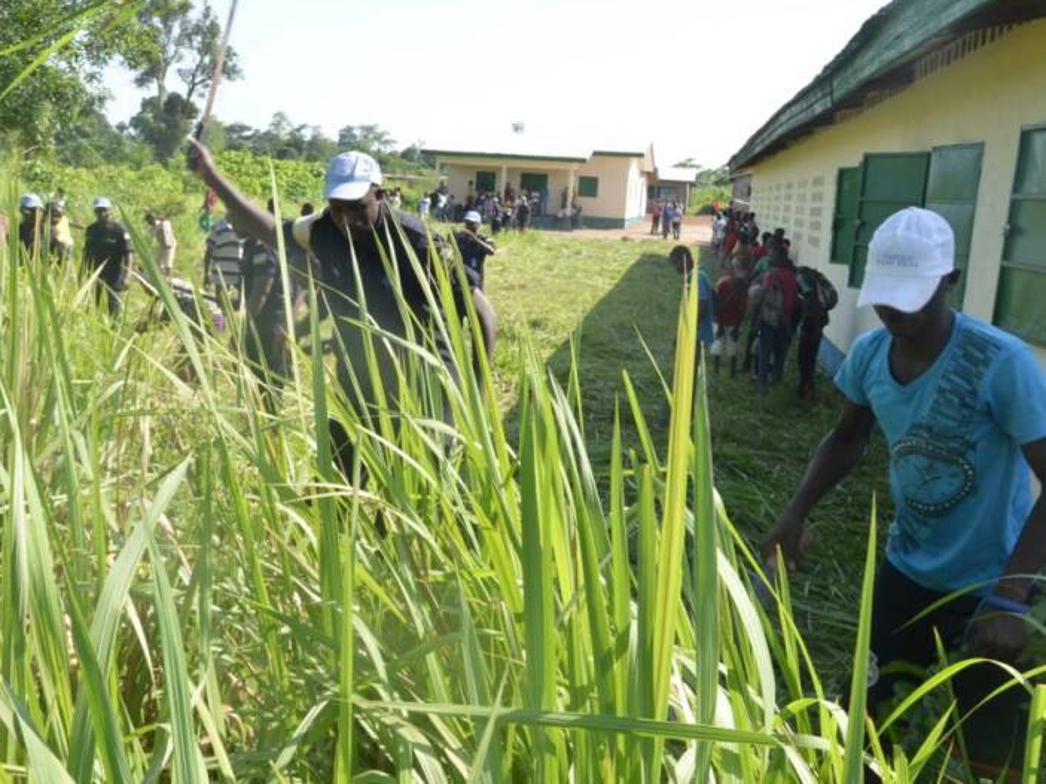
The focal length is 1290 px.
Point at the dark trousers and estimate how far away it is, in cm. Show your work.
Position in the image: (921, 653)
Edge pixels: (875, 588), (1021, 759)
Span in the image = sqrt((1021 - 875)^2 + (759 - 588)^2) = 225 px
Actual span ≈ 54.6 cm
Depth = focal length * actual span / span in the image = 1290 * 54.6 / 225 = 313.0 cm
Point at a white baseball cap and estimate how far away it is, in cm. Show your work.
Position in the image: (908, 259)
Edge pixels: (880, 304), (938, 214)
Span in the image = sqrt((938 - 880)^2 + (304 - 214)^2) = 107 px
Actual span ≈ 24.7 cm
Depth = focal length * actual span / span in the image = 1290 * 24.7 / 107 = 297.8 cm
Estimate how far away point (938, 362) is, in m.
3.062
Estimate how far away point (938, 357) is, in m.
3.075
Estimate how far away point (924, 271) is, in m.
2.985
